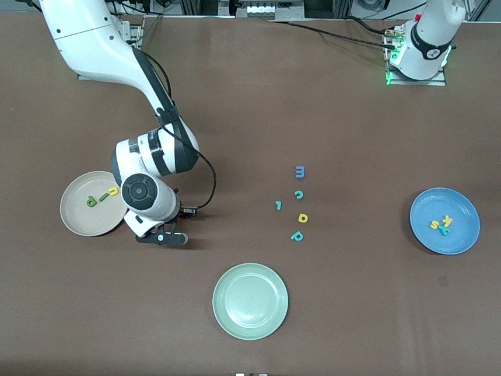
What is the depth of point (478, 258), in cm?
106.6
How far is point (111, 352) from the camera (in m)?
0.989
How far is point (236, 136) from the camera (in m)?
1.195
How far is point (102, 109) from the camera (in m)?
1.229
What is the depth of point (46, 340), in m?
0.996
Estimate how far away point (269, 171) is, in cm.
115.6
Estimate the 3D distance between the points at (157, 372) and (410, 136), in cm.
100.2
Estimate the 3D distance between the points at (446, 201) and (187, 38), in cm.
99.6
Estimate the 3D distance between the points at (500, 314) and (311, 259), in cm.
52.1
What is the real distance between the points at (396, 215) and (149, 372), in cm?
80.1
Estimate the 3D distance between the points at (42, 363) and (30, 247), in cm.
31.7
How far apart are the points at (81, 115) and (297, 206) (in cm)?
75.2
